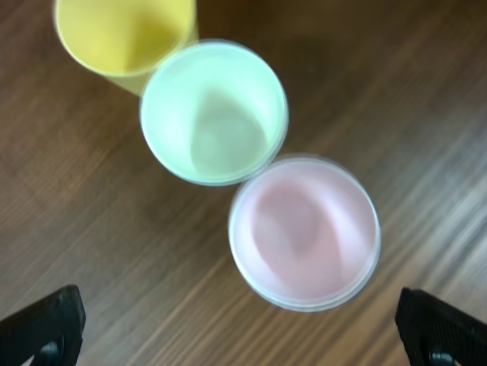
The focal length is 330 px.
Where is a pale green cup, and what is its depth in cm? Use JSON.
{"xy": [214, 112], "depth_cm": 25.4}
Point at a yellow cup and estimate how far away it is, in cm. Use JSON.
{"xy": [125, 29], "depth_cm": 23.7}
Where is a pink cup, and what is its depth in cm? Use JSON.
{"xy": [304, 233], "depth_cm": 24.7}
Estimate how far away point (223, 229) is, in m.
0.254
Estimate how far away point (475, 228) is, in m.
0.249
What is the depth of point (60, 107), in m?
0.263
